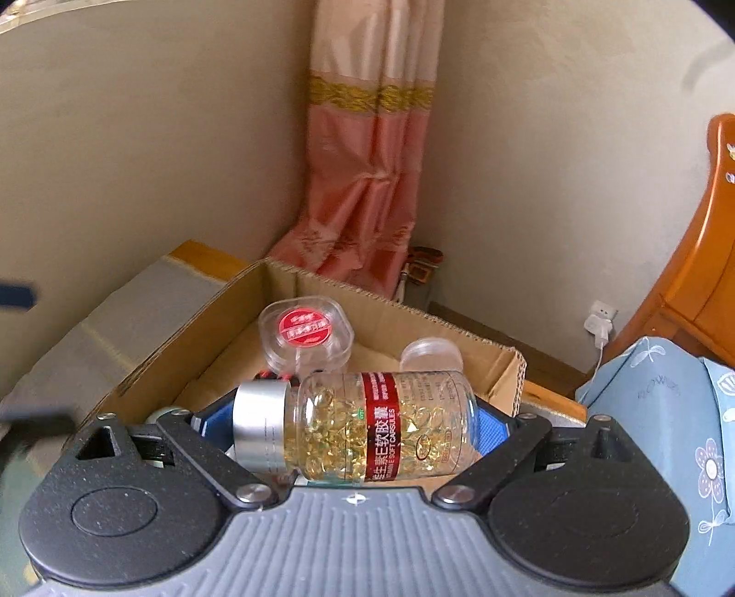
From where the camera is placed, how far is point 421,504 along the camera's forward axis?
0.055 meters

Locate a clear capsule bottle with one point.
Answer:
[414, 427]

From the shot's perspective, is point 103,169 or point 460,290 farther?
point 460,290

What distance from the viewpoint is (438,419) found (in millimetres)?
105

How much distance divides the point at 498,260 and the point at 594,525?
3.162ft

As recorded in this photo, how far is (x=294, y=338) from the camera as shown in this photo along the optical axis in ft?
0.871

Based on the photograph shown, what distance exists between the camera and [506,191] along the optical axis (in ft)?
2.572

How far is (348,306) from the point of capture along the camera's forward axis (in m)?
0.298

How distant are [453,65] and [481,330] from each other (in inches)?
30.99

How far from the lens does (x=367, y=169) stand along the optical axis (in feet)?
1.989

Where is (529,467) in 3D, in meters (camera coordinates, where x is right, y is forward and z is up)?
(0.041, 0.068, -0.036)

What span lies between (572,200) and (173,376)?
2.944 feet

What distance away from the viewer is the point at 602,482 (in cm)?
5.0

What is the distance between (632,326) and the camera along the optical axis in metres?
0.675

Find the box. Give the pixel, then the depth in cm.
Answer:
(414, 317), 27.7 cm

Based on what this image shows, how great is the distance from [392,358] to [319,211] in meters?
0.482

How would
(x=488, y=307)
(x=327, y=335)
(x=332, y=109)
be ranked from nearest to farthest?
1. (x=327, y=335)
2. (x=332, y=109)
3. (x=488, y=307)

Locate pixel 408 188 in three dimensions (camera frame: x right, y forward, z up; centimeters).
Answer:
(11.2, 69.2, 27.0)

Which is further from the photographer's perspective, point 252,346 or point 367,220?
point 367,220
